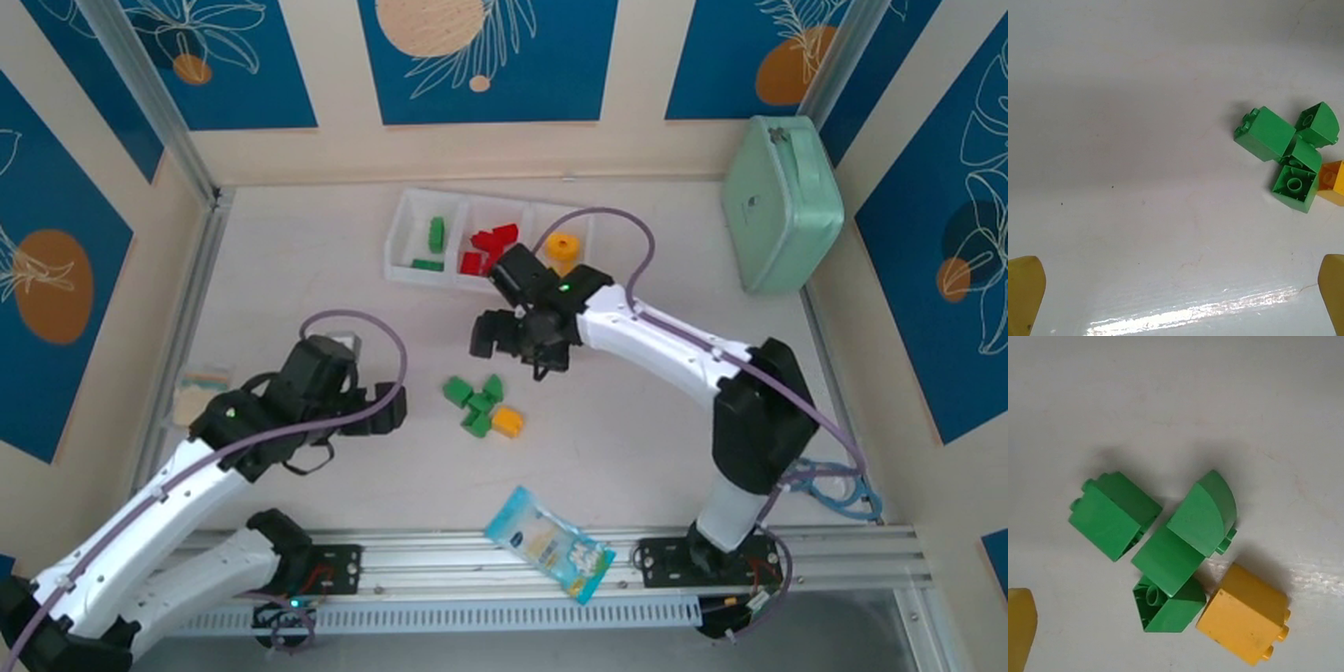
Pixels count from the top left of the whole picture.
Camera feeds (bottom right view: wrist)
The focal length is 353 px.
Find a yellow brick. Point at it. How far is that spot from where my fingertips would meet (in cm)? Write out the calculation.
Where the fingertips would meet: at (1196, 608), depth ≈ 9.4 cm
Yellow brick: at (1245, 614), depth ≈ 18.6 cm
Forward = object depth − fingertip depth = 18.6 − 9.4 = 9.2 cm
Right of the fingertips ≈ 2.7 cm
Down from the fingertips ≈ 3.7 cm
Distance = √(forward² + right² + down²) = √(9.2² + 2.7² + 3.7²) = 10.3 cm
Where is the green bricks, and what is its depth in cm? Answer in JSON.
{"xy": [1161, 540], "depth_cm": 20.0}
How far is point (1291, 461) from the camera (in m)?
0.191
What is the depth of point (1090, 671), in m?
0.278
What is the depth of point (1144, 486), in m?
0.224
